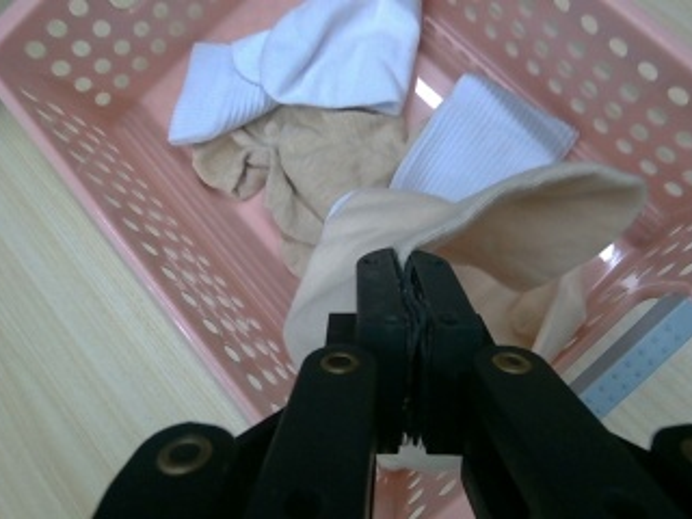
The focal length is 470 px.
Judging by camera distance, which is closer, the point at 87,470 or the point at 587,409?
the point at 587,409

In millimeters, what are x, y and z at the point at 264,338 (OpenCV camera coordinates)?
(-40, 39, 235)

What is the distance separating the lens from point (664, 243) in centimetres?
20.9

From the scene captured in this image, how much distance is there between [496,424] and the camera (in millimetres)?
62

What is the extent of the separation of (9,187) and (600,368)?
0.351 m

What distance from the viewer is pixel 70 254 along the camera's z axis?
0.962 ft

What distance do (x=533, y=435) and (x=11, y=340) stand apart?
1.078ft

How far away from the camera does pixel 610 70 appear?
19.5 centimetres

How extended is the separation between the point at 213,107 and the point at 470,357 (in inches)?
9.20

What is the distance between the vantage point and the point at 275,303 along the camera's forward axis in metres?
0.261

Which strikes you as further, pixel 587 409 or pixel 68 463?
pixel 68 463

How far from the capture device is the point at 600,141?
23.3 cm

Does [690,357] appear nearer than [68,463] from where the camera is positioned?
Yes

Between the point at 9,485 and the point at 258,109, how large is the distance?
0.262 metres

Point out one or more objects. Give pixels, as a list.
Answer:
- beige sock [507, 221]

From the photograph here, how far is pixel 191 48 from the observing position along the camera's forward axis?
294 millimetres

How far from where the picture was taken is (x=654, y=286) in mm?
180

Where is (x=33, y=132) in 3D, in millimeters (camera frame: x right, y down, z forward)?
(-138, -56, 210)
